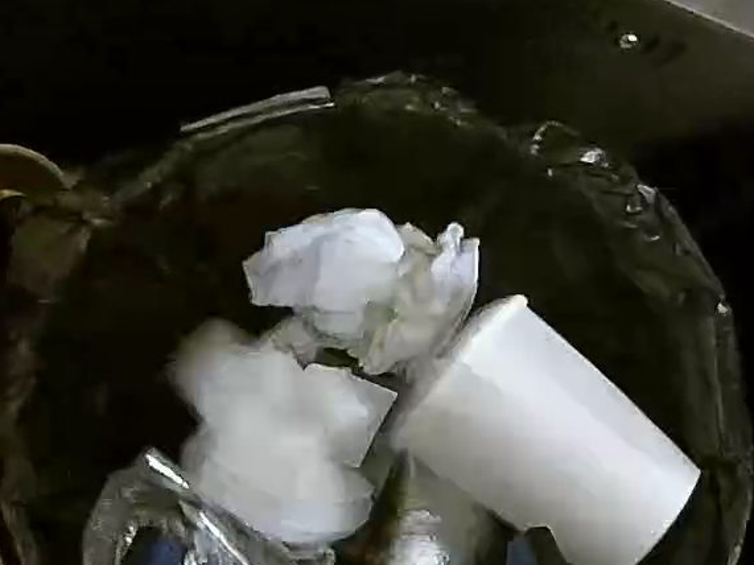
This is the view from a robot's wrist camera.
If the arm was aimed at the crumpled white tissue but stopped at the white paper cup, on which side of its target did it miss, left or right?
Right.
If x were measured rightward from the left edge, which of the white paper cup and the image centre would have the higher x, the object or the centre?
The object.
